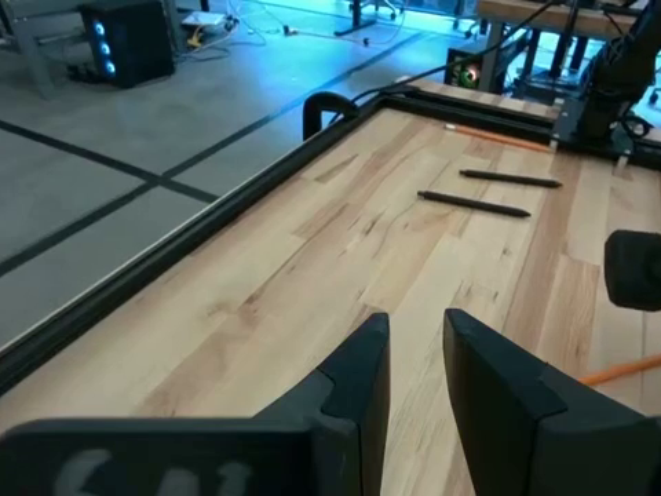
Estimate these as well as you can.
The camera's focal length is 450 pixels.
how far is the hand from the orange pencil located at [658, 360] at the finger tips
The separation between the fingertips and the orange pencil located at [658, 360] measures 0.380 meters.
